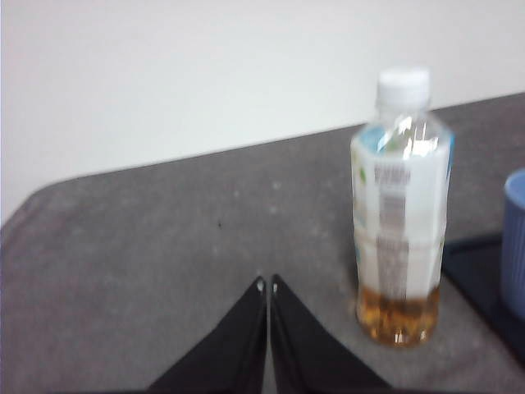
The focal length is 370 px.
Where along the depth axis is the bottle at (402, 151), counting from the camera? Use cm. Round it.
23 cm
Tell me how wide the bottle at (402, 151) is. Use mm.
60 mm
